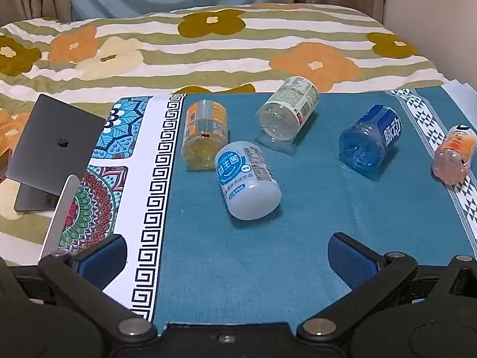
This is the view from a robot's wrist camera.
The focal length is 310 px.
Q: Is it accurate to tell a viewer of this photo that the white cup @ [248, 180] sits on the left side of the laptop?
A: No.
Q: Filling the blank in 'the laptop is to the ___ of the yellow cup @ [202, 134]', which word makes it true, right or left?
A: Left.
Q: Would an on-camera flash light the yellow cup @ [202, 134] more strongly than the laptop?
A: Yes.
